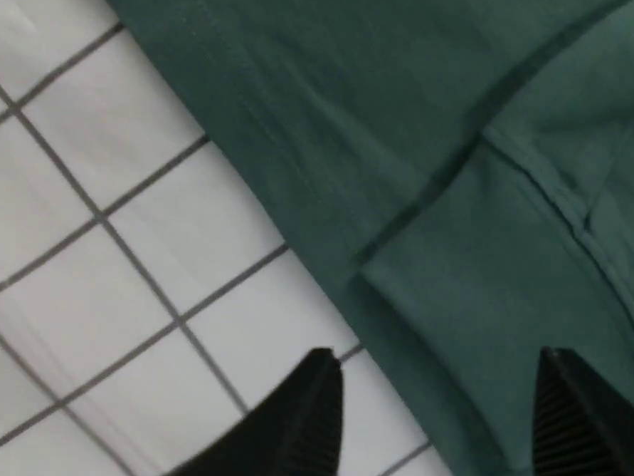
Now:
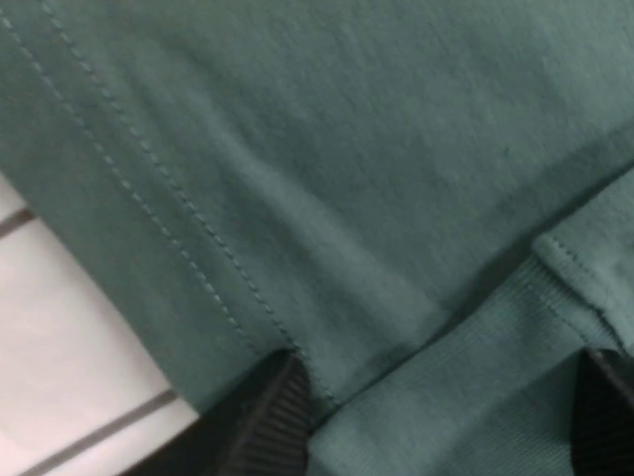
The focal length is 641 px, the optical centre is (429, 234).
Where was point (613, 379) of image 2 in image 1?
on the gripper
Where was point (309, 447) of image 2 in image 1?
on the gripper
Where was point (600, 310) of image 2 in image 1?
[527, 171]
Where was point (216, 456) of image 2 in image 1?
on the gripper
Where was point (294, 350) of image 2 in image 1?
[346, 212]
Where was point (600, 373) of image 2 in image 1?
on the gripper
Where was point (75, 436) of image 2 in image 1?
[231, 270]
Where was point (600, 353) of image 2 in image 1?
on the gripper
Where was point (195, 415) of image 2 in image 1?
[295, 255]
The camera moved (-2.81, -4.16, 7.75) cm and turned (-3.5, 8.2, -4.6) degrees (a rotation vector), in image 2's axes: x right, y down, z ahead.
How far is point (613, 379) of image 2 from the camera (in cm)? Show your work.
Same point in image 1: it moves with the camera, so can't triangulate
Depth by eye: about 10.1 cm
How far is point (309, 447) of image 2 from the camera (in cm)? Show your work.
Same point in image 1: it moves with the camera, so can't triangulate
Depth by eye: about 11.4 cm
